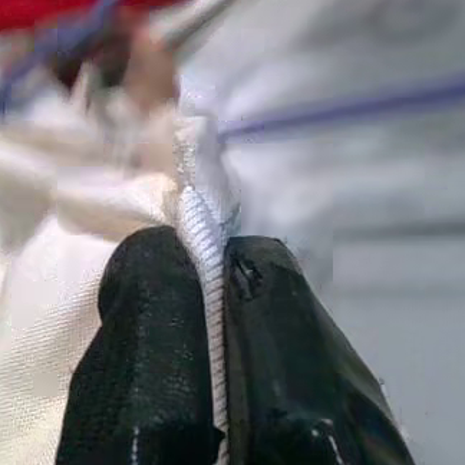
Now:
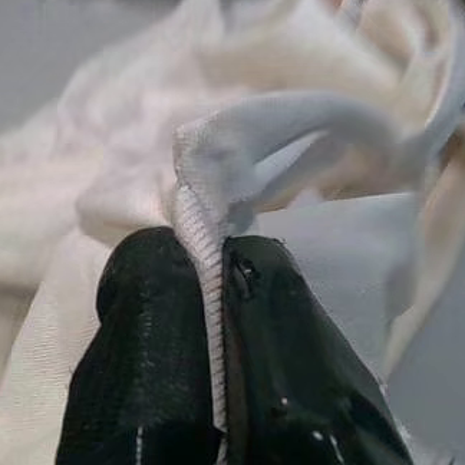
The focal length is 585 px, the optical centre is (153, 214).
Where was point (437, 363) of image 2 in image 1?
out of view
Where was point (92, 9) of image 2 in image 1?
out of view
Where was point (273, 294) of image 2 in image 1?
on the gripper
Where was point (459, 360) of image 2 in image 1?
hidden
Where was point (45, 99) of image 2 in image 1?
out of view
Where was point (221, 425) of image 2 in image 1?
on the gripper
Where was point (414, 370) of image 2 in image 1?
out of view
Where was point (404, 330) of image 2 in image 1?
hidden
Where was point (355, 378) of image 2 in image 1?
on the gripper
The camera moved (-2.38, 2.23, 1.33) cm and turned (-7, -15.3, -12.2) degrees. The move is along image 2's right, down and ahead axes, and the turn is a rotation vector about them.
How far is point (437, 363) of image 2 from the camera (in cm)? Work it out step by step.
Same point in image 1: out of view, so can't triangulate
Estimated depth ≈ 18.9 cm
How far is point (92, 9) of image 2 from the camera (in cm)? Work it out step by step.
Same point in image 1: out of view, so can't triangulate
Estimated depth ≈ 49.9 cm
